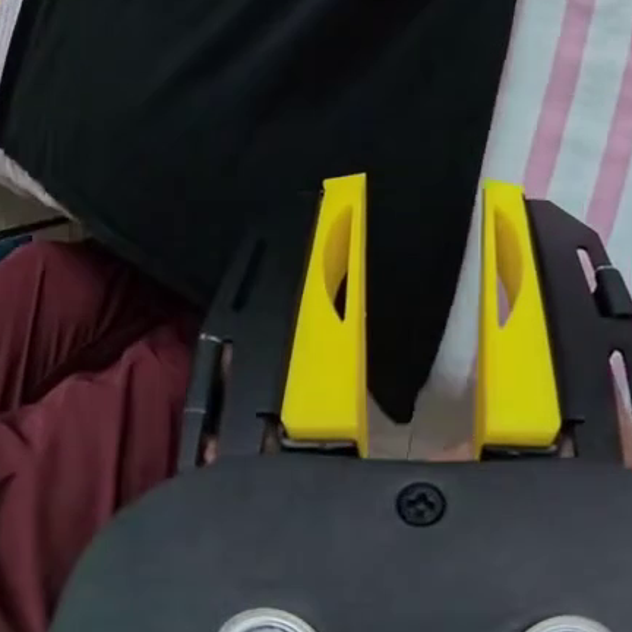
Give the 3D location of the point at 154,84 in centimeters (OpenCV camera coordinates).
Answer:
(-13.0, -15.9, 26.6)

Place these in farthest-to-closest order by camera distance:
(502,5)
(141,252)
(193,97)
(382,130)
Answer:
(141,252) > (193,97) > (382,130) > (502,5)

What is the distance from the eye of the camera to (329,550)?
0.169 feet

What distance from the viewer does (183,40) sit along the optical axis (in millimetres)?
238

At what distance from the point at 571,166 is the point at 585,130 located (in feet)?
0.062

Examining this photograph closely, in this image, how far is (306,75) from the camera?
0.204 m

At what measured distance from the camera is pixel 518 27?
14.4cm

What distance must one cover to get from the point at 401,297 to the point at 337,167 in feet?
0.269

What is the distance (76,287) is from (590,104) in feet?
2.155

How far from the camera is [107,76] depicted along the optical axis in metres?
0.292

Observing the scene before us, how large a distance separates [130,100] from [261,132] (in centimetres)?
13.8

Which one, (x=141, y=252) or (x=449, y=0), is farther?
(x=141, y=252)

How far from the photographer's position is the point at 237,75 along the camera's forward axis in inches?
8.91

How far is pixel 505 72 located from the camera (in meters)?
0.156

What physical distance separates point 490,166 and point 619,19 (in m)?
0.100

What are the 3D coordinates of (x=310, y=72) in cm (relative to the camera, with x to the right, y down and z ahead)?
(-0.8, -13.3, 20.2)

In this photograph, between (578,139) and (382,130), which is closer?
(578,139)

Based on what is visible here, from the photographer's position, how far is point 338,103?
0.665 ft

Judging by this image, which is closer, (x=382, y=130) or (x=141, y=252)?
(x=382, y=130)

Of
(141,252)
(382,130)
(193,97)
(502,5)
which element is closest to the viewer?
(502,5)

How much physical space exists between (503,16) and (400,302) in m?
0.164

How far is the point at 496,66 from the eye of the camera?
156 millimetres

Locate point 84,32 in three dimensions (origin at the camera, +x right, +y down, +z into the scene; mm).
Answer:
(-236, -233, 296)
